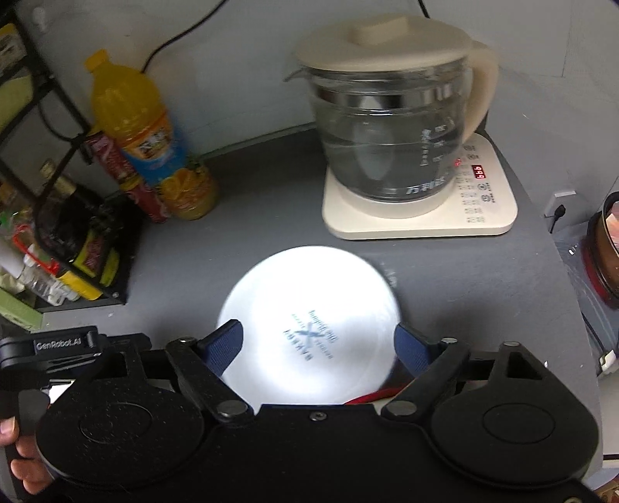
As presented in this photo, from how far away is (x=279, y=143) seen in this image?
38.7 cm

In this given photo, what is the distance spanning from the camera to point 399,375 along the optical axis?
0.233 meters

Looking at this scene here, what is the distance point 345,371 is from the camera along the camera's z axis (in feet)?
0.783

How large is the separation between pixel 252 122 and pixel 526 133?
1.517ft

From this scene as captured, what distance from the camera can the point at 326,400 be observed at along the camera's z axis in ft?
0.744

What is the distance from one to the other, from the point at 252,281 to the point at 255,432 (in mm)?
243

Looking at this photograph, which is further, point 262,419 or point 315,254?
point 315,254

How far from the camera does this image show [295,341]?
26.7 cm

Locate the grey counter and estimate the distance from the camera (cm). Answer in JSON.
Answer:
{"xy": [271, 217], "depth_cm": 36.2}

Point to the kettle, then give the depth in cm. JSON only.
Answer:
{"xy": [391, 116], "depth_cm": 18.7}

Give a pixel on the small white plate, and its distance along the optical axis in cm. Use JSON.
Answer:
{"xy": [310, 329], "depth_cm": 27.0}

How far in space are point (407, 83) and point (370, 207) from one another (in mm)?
138

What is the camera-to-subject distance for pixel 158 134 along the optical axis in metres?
0.279

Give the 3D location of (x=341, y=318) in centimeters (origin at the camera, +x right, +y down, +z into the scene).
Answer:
(2.2, 5.9, 26.6)

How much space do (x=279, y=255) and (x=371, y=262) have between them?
9.6cm

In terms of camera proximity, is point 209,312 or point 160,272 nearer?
point 209,312

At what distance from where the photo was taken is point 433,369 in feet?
0.237

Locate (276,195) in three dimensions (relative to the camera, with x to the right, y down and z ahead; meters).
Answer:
(-0.055, -0.080, 0.378)

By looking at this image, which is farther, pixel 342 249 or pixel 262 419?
pixel 342 249

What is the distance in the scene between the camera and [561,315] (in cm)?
21.2
